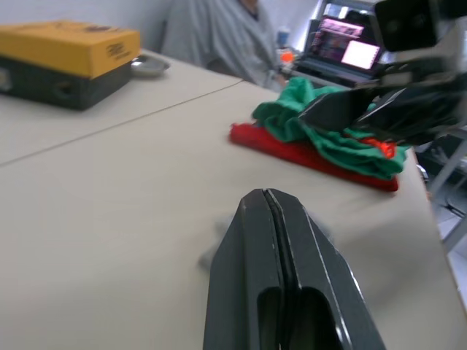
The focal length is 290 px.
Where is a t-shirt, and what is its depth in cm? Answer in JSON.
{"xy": [211, 34], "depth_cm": 87.0}
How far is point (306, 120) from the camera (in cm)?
19.7
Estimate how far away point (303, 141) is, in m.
0.404
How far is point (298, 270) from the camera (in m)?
0.060
